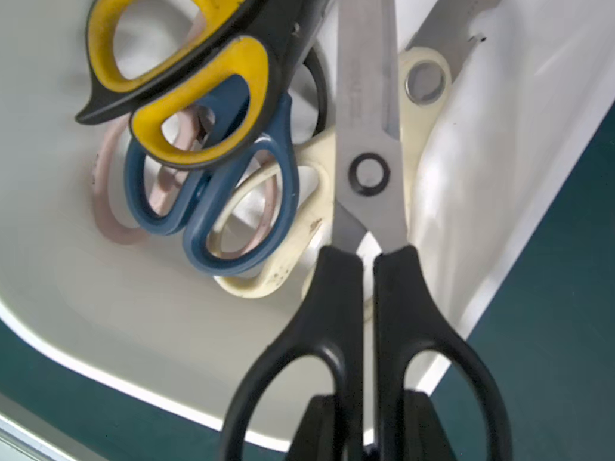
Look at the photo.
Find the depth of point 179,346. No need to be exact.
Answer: Estimated at 18 cm.
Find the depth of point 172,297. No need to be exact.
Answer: Estimated at 19 cm.
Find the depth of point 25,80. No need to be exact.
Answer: Estimated at 13 cm.
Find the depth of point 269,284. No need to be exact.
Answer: Estimated at 17 cm.
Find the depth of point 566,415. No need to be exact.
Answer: Estimated at 21 cm.
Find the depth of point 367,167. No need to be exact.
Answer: Estimated at 9 cm.
